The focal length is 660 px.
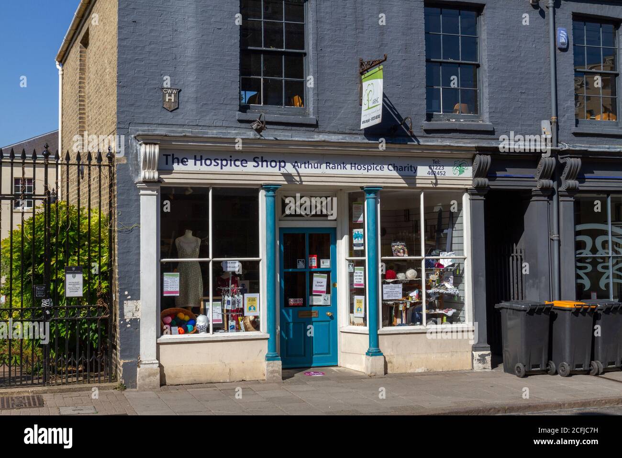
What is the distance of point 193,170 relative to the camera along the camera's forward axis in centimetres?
1034

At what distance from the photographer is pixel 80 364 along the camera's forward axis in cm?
1094

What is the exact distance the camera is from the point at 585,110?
1301 cm

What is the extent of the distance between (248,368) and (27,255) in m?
4.25

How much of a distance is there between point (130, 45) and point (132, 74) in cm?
45

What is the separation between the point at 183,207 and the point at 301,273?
2491 mm

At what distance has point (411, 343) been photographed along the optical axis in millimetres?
11469

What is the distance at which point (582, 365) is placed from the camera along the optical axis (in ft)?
36.5

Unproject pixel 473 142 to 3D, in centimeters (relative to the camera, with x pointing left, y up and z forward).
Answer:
(-293, 156, 1196)

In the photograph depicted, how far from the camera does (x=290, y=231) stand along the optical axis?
459 inches

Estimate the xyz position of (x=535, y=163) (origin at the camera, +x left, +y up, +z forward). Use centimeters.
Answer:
(-414, 121, 1224)

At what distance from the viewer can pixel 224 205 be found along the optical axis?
10.7 meters

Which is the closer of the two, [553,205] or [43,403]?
[43,403]

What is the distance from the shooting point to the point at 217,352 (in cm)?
1041

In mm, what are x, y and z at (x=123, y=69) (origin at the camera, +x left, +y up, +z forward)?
(2874, 2448, 10188)

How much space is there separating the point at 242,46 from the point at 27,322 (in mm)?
5598

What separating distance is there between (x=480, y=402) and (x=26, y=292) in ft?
25.3

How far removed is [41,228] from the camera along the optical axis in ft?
36.3

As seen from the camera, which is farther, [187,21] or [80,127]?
[80,127]

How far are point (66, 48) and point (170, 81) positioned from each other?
20.8 ft
